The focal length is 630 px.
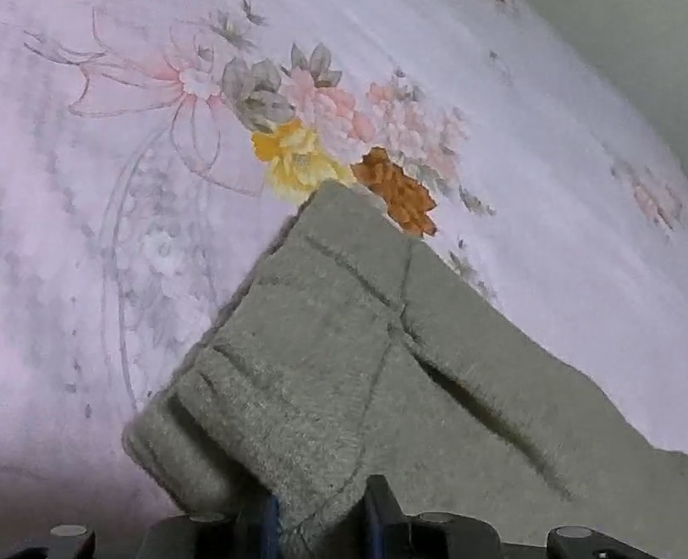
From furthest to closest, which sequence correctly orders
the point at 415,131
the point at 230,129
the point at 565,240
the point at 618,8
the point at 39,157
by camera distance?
the point at 618,8
the point at 565,240
the point at 415,131
the point at 230,129
the point at 39,157

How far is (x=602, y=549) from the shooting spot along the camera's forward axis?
0.089 meters

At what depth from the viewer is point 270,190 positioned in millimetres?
267

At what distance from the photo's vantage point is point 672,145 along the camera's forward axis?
1.675 m

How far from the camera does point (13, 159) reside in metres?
0.188

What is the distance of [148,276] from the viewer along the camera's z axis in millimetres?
198

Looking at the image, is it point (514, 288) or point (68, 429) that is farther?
point (514, 288)

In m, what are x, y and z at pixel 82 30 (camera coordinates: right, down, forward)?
(-0.113, -0.112, 0.247)

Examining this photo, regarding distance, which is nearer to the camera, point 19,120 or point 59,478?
point 59,478

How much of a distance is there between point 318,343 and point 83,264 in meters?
0.077

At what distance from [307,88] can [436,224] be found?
0.104 m

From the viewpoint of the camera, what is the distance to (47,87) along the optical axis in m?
0.215

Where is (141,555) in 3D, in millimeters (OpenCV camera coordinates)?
(-31, 41, 86)

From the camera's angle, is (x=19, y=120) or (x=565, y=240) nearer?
(x=19, y=120)

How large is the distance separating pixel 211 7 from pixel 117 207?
0.583 ft

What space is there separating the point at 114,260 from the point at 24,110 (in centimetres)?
7.0

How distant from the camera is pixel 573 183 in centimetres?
56.0

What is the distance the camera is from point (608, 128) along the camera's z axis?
84.7 centimetres

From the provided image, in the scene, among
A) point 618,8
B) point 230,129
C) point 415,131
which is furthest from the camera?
point 618,8

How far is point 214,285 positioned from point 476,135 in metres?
0.313

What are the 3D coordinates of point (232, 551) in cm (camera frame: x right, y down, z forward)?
(-1.8, 4.4, 9.5)

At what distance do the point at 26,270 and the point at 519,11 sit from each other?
3.364ft

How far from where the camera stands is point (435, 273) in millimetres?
245
